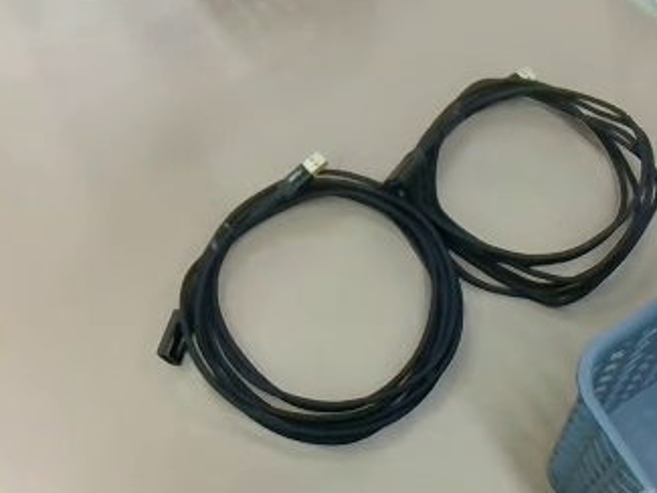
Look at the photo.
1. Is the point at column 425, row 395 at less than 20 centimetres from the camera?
No.
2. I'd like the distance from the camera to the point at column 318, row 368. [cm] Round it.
42 centimetres.
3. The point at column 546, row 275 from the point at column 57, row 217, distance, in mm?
329 millimetres.
